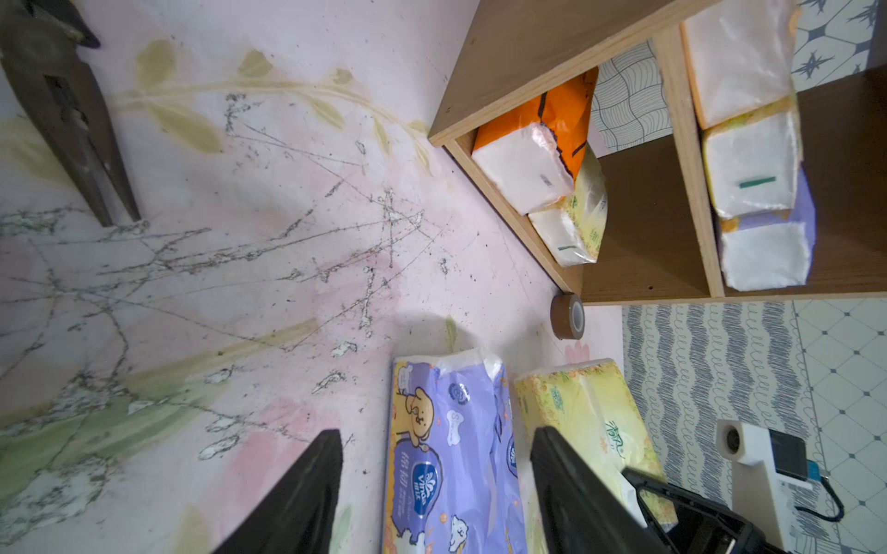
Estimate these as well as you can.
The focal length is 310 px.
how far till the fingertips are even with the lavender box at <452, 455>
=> 61 millimeters
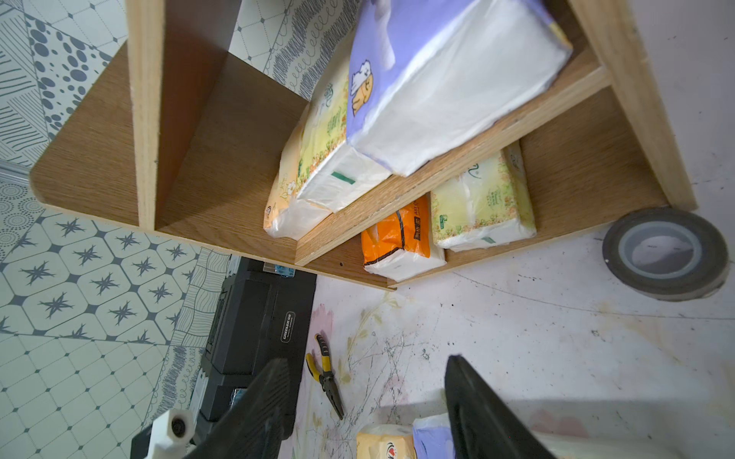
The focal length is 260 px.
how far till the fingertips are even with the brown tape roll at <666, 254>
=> 99 millimeters
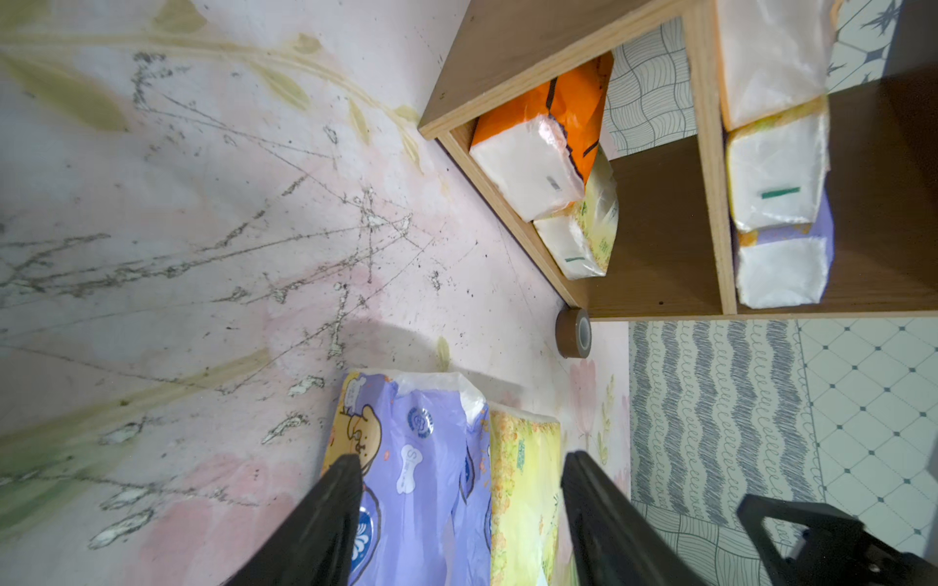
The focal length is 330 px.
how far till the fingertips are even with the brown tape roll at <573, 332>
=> 262 millimeters
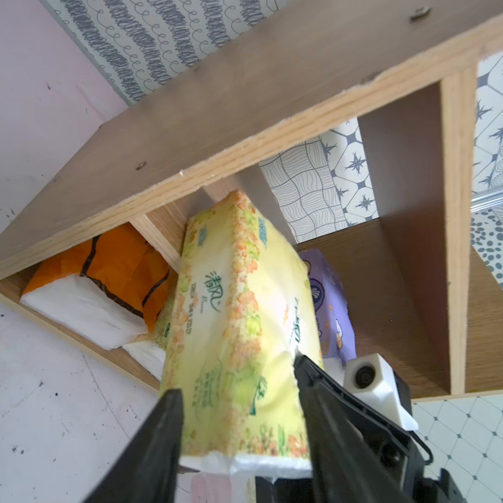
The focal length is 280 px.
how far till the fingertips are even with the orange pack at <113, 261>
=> 132 millimeters
